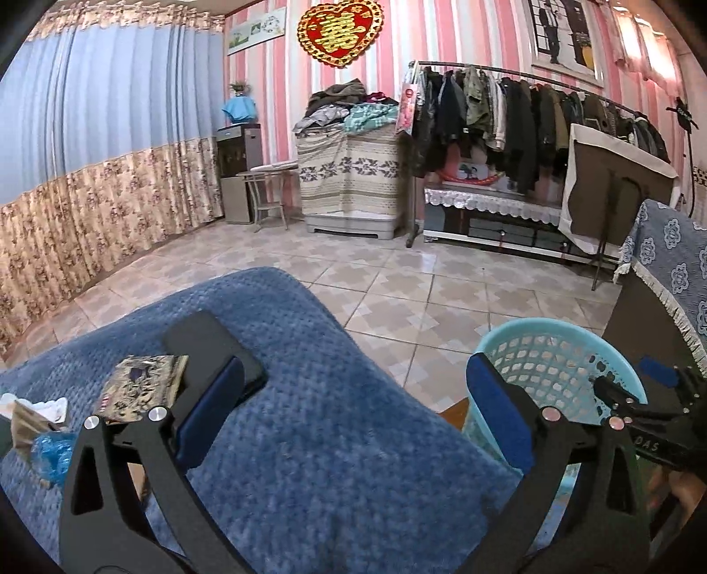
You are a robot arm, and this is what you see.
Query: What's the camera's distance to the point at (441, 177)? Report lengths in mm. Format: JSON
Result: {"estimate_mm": 2002}
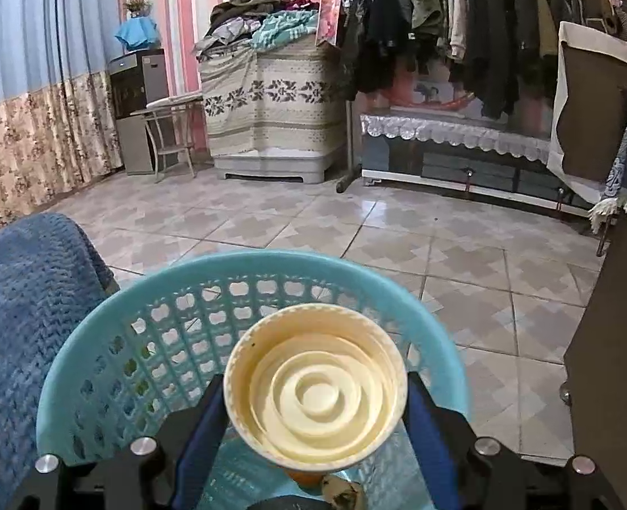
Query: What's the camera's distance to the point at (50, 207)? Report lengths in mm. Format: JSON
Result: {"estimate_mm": 2181}
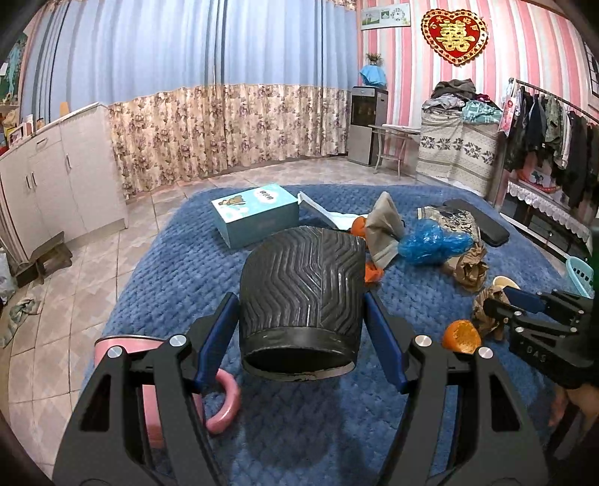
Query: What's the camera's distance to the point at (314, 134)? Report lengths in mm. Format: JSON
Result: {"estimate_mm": 2687}
